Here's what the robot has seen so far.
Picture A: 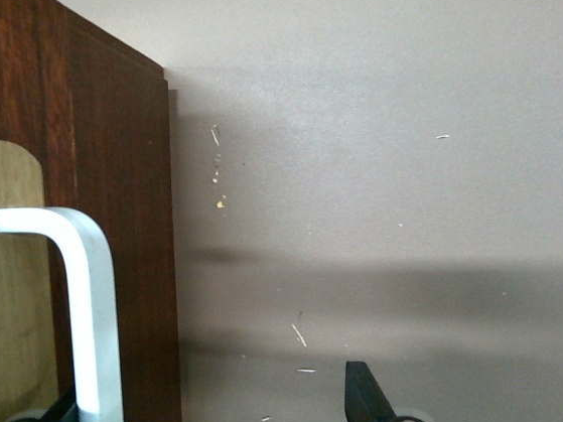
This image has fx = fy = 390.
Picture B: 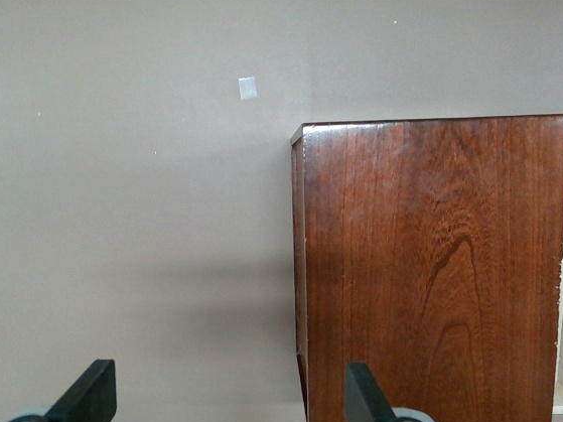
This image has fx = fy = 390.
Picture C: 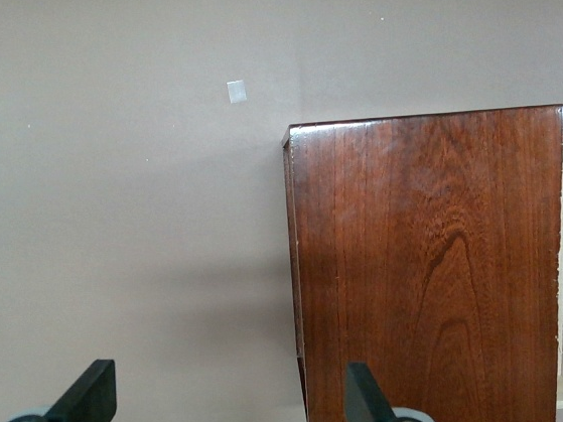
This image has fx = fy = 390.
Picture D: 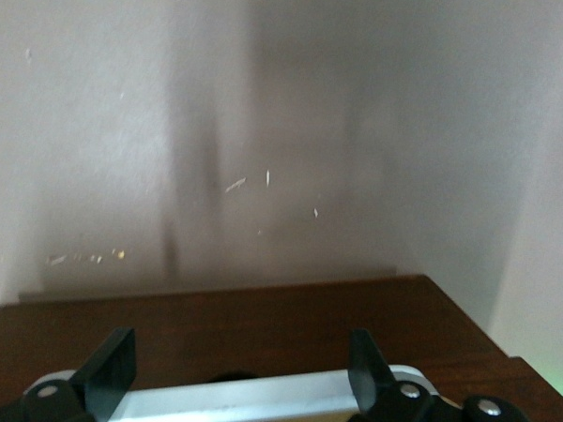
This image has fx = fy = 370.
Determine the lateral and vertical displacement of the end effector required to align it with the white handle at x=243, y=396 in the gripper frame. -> 0.1 inches right / 0.6 inches down
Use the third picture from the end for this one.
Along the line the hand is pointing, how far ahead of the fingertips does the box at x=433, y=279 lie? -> ~8.7 inches
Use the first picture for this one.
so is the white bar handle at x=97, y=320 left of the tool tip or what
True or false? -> true
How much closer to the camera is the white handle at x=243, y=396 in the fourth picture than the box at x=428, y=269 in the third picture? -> 9.2 inches
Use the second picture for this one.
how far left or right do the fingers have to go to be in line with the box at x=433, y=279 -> 7.3 inches right
